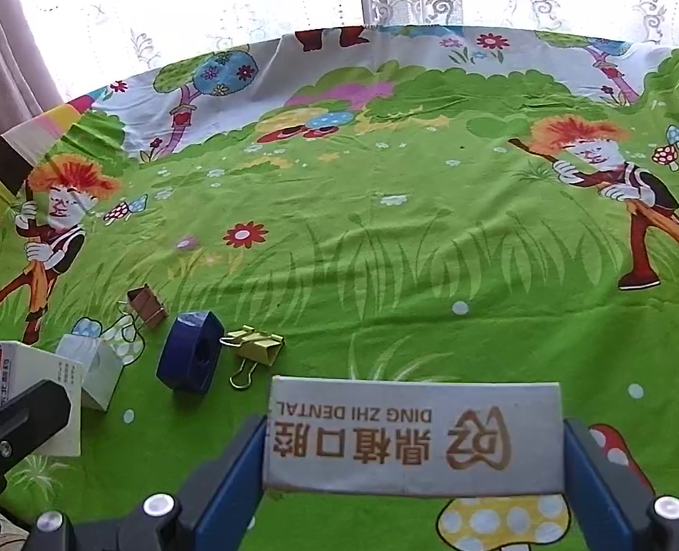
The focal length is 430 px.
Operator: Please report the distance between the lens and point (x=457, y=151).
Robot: 38.7 cm
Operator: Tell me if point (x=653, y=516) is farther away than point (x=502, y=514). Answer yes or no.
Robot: no
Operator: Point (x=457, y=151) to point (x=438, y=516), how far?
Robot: 32.3 cm
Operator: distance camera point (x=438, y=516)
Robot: 17.9 cm
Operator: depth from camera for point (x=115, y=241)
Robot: 39.9 cm
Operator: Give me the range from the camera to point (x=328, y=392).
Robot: 10.8 cm
